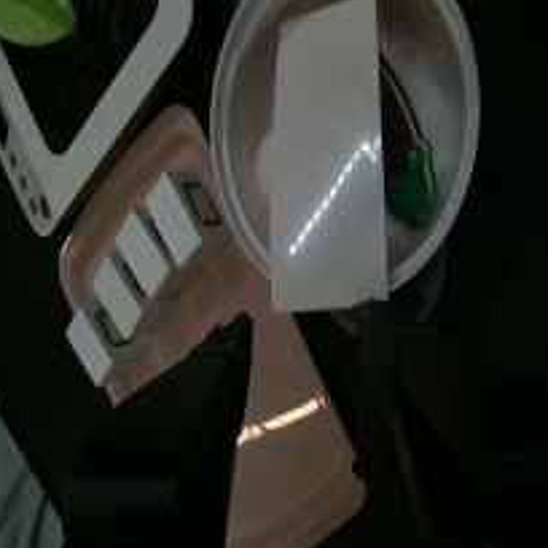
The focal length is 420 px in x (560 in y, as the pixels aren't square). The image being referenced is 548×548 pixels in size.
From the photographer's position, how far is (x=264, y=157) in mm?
214

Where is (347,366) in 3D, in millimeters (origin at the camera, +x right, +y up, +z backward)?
(44, -41, -248)

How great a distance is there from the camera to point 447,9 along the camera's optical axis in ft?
0.528

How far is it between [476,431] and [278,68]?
0.512 ft

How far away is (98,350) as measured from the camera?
0.906ft

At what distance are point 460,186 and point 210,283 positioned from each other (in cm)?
16.8

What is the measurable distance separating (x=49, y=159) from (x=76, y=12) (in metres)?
0.075

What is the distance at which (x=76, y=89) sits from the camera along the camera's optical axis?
0.271 m

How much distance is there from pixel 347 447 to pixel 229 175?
0.135m

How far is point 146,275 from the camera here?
0.830 ft

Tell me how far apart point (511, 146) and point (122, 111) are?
0.710 ft

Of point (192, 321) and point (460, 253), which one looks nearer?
point (460, 253)

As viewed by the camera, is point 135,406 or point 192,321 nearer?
point 135,406

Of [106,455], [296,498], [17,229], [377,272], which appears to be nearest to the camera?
[106,455]

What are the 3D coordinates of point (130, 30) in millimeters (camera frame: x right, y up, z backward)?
(-83, 106, -247)

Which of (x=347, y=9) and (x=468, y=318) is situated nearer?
(x=347, y=9)

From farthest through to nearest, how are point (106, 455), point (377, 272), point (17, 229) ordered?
point (17, 229), point (377, 272), point (106, 455)

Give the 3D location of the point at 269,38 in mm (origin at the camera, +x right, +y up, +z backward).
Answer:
(-2, 84, -202)

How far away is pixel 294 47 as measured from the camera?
0.194 m

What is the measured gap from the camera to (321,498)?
258mm

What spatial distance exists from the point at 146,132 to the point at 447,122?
0.187 meters

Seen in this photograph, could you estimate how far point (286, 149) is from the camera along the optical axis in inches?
7.59

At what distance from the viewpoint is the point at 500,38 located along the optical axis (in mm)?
201
